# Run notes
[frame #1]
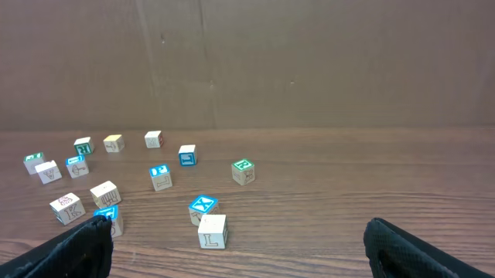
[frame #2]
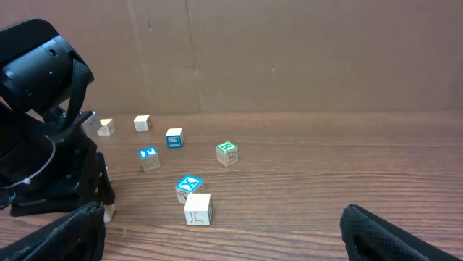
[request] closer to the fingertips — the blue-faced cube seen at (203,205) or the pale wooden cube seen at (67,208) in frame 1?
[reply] The blue-faced cube
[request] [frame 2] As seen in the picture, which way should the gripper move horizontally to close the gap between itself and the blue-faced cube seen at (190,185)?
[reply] Left
